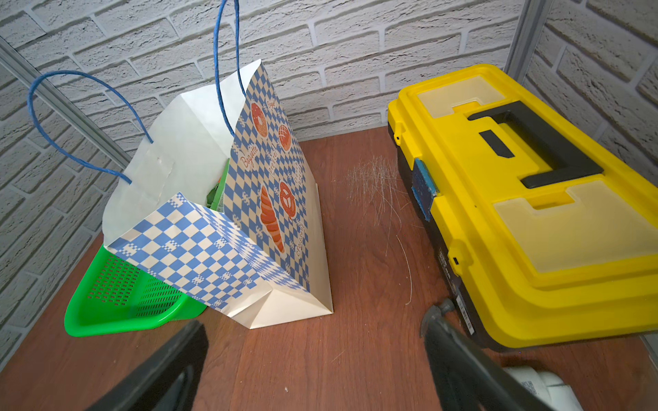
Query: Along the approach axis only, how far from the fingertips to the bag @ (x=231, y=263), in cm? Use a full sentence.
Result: Along the tool axis, the bag @ (x=231, y=263) sits beyond the tool tip by 15.5cm.
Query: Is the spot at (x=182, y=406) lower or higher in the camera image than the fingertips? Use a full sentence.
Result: In the camera image, the spot at (x=182, y=406) appears lower than the fingertips.
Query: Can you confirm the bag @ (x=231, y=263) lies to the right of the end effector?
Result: No
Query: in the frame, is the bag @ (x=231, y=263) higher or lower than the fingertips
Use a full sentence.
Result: In the frame, the bag @ (x=231, y=263) appears higher than the fingertips.
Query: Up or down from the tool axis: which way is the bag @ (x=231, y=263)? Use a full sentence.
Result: In gripper coordinates, pointing straight at the bag @ (x=231, y=263) requires the gripper to move down.
